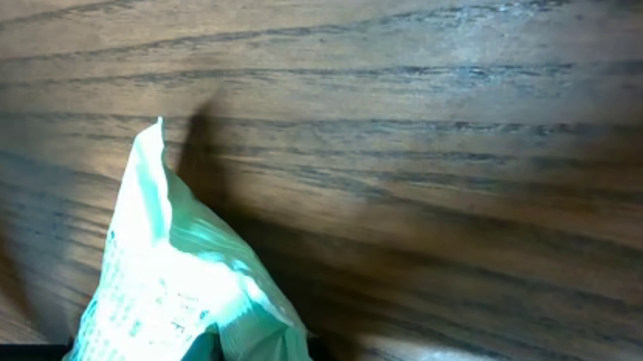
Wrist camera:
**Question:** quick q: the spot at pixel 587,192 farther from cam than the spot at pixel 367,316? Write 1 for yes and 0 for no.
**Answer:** 0

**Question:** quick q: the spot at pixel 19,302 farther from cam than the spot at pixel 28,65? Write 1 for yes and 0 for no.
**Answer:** 1

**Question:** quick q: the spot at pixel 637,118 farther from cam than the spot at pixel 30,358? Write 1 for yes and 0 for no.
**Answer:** 0

